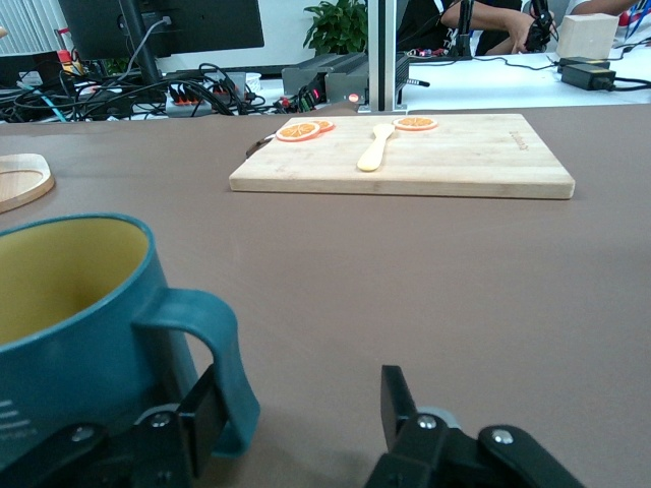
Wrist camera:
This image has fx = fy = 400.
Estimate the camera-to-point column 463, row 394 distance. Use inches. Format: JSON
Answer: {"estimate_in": 7.5}
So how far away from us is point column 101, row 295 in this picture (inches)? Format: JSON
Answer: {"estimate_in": 7.1}
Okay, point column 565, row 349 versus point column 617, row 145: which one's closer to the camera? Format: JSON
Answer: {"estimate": "point column 565, row 349"}
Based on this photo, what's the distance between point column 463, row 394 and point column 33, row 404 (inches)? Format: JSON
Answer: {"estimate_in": 6.7}
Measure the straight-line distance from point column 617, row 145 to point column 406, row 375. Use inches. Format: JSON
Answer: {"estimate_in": 17.0}
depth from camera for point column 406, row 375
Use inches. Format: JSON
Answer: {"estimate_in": 8.0}
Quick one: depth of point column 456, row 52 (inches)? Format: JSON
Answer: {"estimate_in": 47.9}
